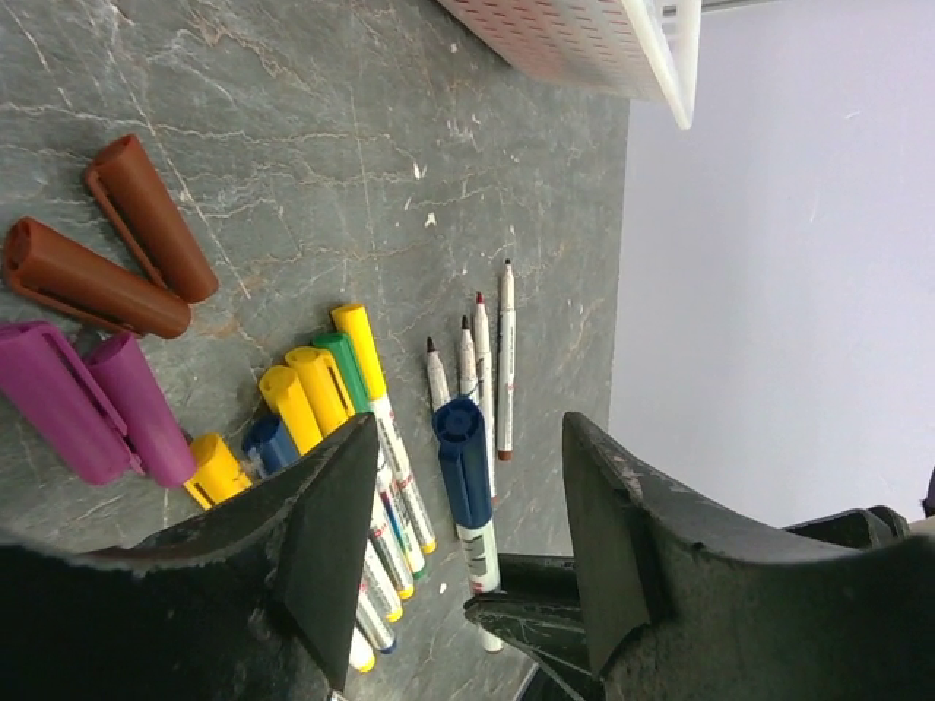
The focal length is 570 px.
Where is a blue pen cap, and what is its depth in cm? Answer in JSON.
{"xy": [459, 419], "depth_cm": 13.0}
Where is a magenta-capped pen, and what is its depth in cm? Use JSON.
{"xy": [102, 412], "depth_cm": 12.8}
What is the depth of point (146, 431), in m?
0.138
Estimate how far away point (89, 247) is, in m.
0.131
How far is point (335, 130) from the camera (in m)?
0.208
